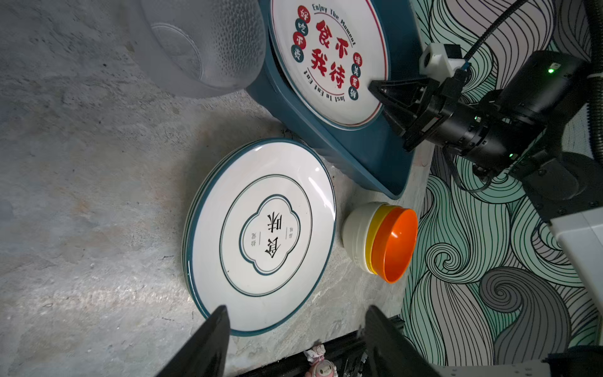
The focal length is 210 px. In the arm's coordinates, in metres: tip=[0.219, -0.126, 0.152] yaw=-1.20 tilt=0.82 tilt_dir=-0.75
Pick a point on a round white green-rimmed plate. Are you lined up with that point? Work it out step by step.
Round white green-rimmed plate: pixel (258, 241)
Spot straight below the gripper: (198, 245)
Error right in the picture ≈ 0.071 m
Error up in the picture ≈ -0.020 m
Picture right, in the arm's axes = (cos(yaw), sin(yaw)) = (cos(-1.20), sin(-1.20)) = (0.362, -0.932)
Picture up, in the arm's axes = (-sin(yaw), cos(yaw)) = (0.932, 0.362)
Move = error right × picture right + error up × picture up = 0.071 × (0.362, -0.932) + (-0.020) × (0.932, 0.362) = (0.007, -0.073) m
Target = tip + move = (0.219, -0.126) + (0.007, -0.073) = (0.226, -0.199) m
Distance to move = √(0.007² + (-0.073)²) = 0.073 m
Lined up (within 0.02 m)? 0.073 ≥ 0.02, so no
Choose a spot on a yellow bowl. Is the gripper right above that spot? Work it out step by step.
Yellow bowl: pixel (386, 208)
Spot straight below the gripper: (198, 245)
Error right in the picture ≈ 0.269 m
Error up in the picture ≈ -0.005 m (as if seen from straight overhead; perspective puts the point's pixel above the landing spot)
Picture right, in the arm's axes = (cos(yaw), sin(yaw)) = (cos(-1.20), sin(-1.20)) = (0.362, -0.932)
Picture up, in the arm's axes = (-sin(yaw), cos(yaw)) = (0.932, 0.362)
Move = error right × picture right + error up × picture up = 0.269 × (0.362, -0.932) + (-0.005) × (0.932, 0.362) = (0.093, -0.253) m
Target = tip + move = (0.219, -0.126) + (0.093, -0.253) = (0.312, -0.379) m
Distance to move = √(0.093² + (-0.253)²) = 0.270 m
Lined up (within 0.02 m)? 0.270 ≥ 0.02, so no
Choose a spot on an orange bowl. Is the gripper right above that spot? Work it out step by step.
Orange bowl: pixel (405, 228)
Spot straight below the gripper: (198, 245)
Error right in the picture ≈ 0.312 m
Error up in the picture ≈ -0.041 m (as if seen from straight overhead; perspective puts the point's pixel above the landing spot)
Picture right, in the arm's axes = (cos(yaw), sin(yaw)) = (cos(-1.20), sin(-1.20)) = (0.362, -0.932)
Picture up, in the arm's axes = (-sin(yaw), cos(yaw)) = (0.932, 0.362)
Move = error right × picture right + error up × picture up = 0.312 × (0.362, -0.932) + (-0.041) × (0.932, 0.362) = (0.075, -0.306) m
Target = tip + move = (0.219, -0.126) + (0.075, -0.306) = (0.294, -0.432) m
Distance to move = √(0.075² + (-0.306)²) = 0.315 m
Lined up (within 0.02 m)? 0.315 ≥ 0.02, so no
